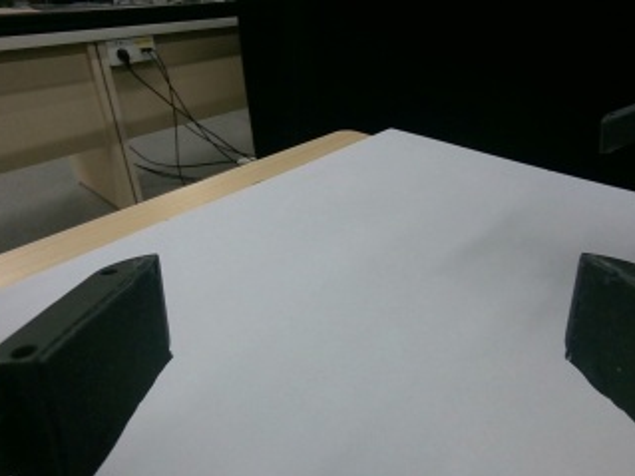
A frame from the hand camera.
Input: Find the depth of the spot at pixel (142, 443). Report lengths in cm.
Output: about 28.7 centimetres
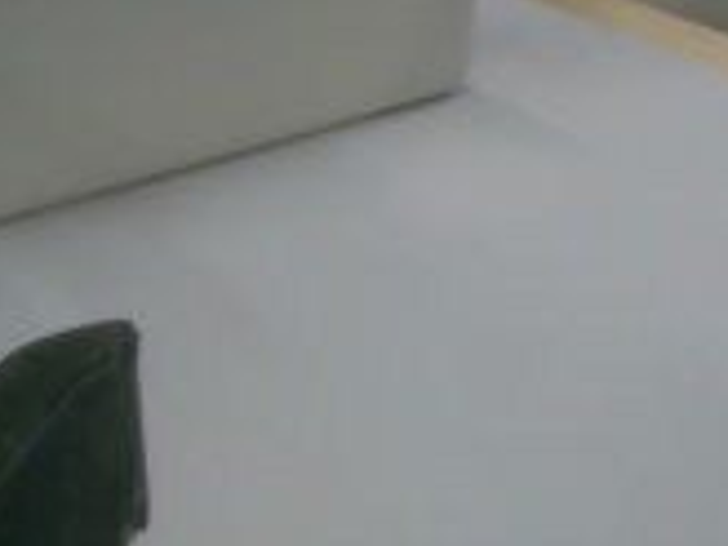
Input: Find the depth of the spot at pixel (268, 335). Report lengths in cm.
Output: about 32.5 centimetres
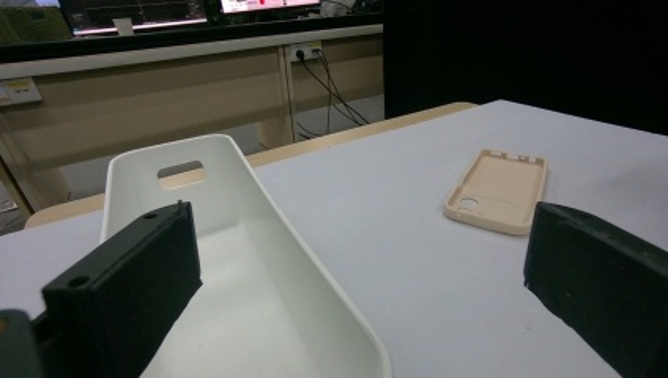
Input: Find the depth of the spot at pixel (188, 353). Report lengths in cm.
Output: about 22.5 centimetres
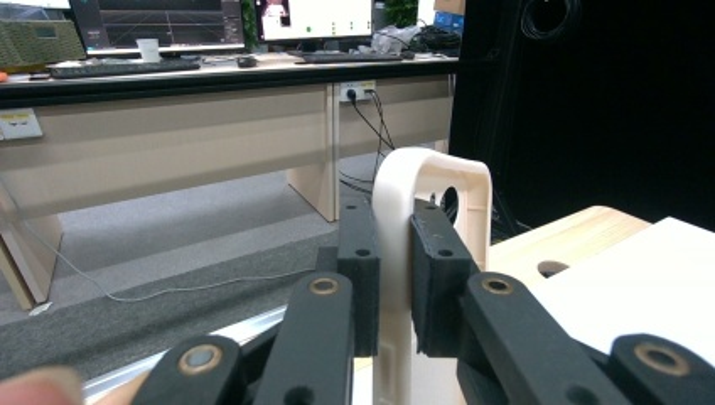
Input: Find the depth of the spot at pixel (360, 184). Report lengths in cm.
Output: about 219.2 centimetres
